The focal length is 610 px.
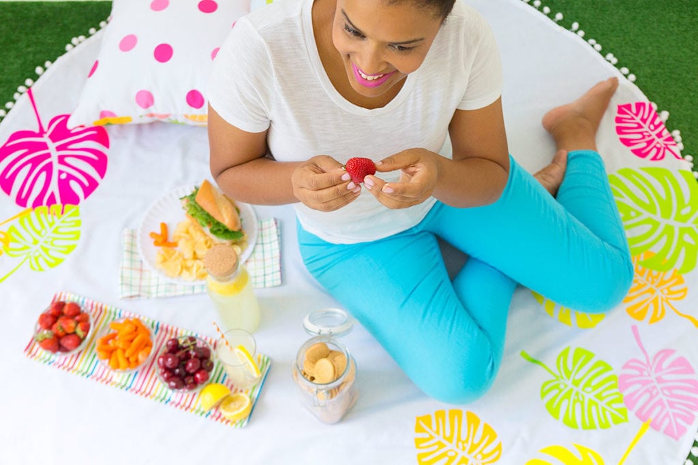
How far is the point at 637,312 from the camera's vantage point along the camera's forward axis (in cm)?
133

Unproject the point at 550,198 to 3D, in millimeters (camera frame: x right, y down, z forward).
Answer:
(425, -72, 1284)

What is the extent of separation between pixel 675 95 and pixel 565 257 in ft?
2.43

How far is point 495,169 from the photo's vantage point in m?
1.10

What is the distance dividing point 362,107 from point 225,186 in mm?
289

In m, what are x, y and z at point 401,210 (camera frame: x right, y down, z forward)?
(0.10, -0.04, 1.16)

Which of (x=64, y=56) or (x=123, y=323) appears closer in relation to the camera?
(x=123, y=323)

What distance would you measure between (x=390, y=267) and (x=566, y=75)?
86cm

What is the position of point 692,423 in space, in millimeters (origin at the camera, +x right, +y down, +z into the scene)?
(681, 379, 1209)

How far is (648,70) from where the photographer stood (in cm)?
169

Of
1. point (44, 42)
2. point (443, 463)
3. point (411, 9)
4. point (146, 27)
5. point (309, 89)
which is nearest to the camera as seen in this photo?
point (411, 9)

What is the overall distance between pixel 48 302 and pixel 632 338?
127cm

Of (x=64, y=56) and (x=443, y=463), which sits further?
(x=64, y=56)

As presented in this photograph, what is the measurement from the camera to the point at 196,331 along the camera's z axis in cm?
132

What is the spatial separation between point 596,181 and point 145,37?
1102mm

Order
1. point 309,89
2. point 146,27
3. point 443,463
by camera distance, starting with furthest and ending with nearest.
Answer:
point 146,27
point 443,463
point 309,89

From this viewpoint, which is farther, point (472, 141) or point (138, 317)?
point (138, 317)

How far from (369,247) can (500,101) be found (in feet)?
1.23

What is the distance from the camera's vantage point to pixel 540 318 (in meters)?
1.33

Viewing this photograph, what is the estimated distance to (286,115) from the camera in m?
0.95

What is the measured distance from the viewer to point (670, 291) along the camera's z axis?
4.45ft

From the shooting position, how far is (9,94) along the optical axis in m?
1.62

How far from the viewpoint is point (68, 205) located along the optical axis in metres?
1.46
